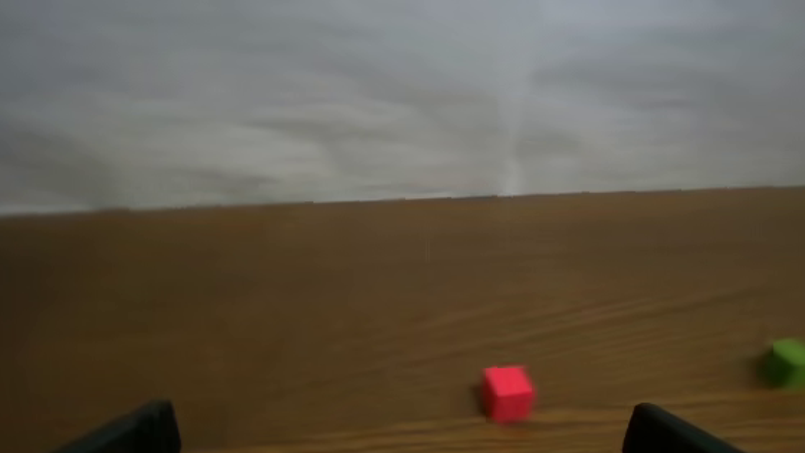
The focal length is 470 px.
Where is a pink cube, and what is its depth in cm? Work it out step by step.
Pixel: (506, 391)
Edges: (507, 365), (507, 422)
Apparent size = 422 - 365 = 57 px
Actual size: about 3.7 cm
Distance = focal length * actual size / apparent size = 470 * 3.7 / 57 = 30.5 cm
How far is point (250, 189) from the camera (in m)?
0.620
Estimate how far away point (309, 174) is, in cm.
62.2
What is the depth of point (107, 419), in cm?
31.5
